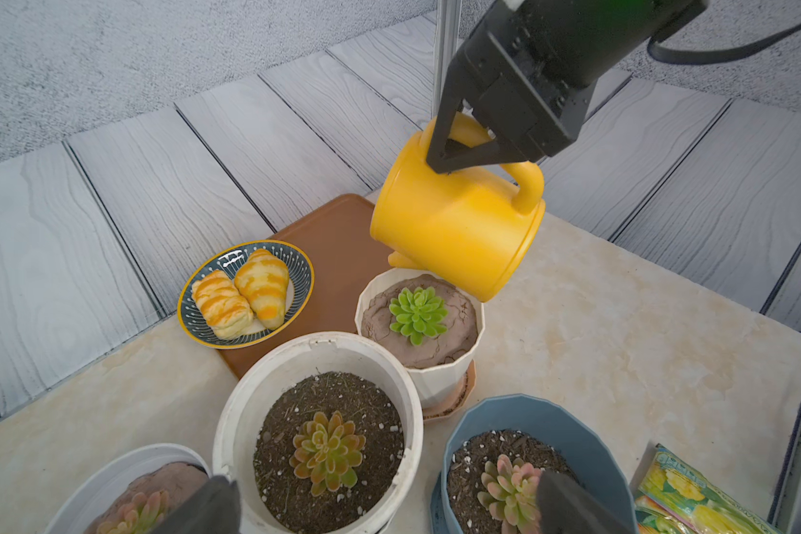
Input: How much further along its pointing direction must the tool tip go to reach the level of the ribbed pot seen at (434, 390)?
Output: The ribbed pot seen at (434, 390) is 7.6 inches ahead.
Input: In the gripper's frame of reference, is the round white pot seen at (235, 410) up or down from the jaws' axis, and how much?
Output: The up/down offset of the round white pot seen at (235, 410) from the tool axis, in gripper coordinates, is 4.4 inches down.
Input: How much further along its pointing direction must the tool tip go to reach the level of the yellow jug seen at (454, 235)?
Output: The yellow jug seen at (454, 235) is 6.9 inches ahead.
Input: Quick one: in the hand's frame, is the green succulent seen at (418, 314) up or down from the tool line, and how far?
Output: The up/down offset of the green succulent seen at (418, 314) from the tool axis, in the end effector's frame, is 2.9 inches down.
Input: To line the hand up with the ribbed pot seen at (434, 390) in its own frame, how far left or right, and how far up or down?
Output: Aligning the claw with the ribbed pot seen at (434, 390) in gripper coordinates takes 2.3 inches right and 5.4 inches down.
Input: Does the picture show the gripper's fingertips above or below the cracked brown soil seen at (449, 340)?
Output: The gripper's fingertips appear below the cracked brown soil seen at (449, 340) in the picture.
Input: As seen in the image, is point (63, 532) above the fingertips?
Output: No.
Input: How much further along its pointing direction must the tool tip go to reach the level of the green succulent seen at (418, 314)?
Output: The green succulent seen at (418, 314) is 9.0 inches ahead.
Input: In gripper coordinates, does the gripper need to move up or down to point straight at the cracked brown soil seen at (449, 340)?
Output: For pointing at the cracked brown soil seen at (449, 340), the required vertical shift in gripper coordinates is down.
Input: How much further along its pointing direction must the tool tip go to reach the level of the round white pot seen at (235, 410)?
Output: The round white pot seen at (235, 410) is 5.6 inches ahead.
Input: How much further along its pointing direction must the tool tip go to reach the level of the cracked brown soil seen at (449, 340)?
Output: The cracked brown soil seen at (449, 340) is 8.6 inches ahead.
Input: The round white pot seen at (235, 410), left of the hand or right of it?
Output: Left.
